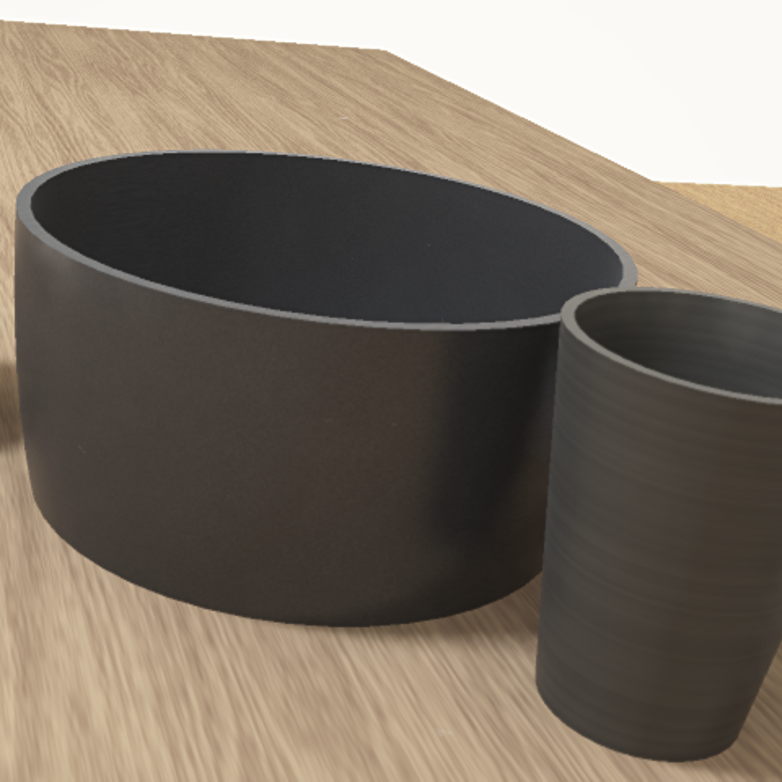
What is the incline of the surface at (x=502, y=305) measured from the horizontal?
87 deg

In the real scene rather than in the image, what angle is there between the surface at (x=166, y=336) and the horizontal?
90 deg

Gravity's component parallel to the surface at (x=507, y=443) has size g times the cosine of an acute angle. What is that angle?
2 deg

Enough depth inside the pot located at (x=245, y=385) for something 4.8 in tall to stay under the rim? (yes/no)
no

